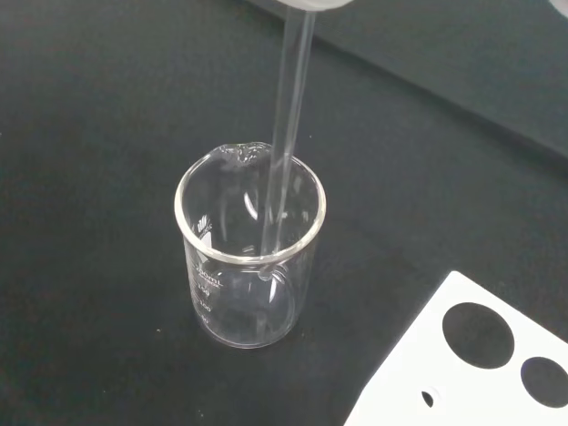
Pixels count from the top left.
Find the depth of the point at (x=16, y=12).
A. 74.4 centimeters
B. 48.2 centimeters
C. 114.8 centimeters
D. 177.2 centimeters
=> B
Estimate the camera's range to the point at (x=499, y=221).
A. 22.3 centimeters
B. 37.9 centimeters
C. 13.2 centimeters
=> B
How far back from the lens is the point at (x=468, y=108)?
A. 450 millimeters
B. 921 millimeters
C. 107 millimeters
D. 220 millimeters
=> A
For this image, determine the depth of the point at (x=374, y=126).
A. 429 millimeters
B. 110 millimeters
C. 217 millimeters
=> A
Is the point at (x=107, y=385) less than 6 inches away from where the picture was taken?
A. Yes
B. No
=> B
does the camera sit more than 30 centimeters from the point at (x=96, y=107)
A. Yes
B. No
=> A
